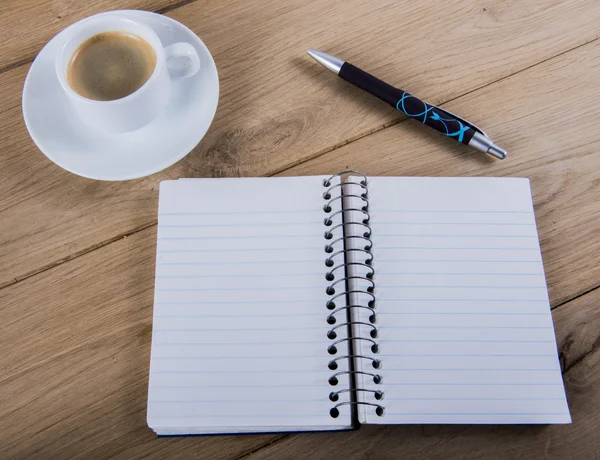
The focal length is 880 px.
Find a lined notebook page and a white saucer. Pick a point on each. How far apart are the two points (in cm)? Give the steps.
Lined notebook page: pixel (242, 309), depth ≈ 50.1 cm
White saucer: pixel (131, 145), depth ≈ 50.9 cm
Difference in the image plane ≈ 11.5 cm
Depth difference = 50.9 − 50.1 = 0.8 cm
Distance = √(difference in the image plane² + depth difference²) = √(11.5² + 0.8²) = 11.5 cm
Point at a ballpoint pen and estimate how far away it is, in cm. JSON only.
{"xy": [412, 105], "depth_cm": 53.8}
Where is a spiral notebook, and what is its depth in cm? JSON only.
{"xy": [349, 306], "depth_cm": 49.5}
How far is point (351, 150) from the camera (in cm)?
54.2
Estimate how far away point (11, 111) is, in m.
0.539
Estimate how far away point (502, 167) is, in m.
0.542
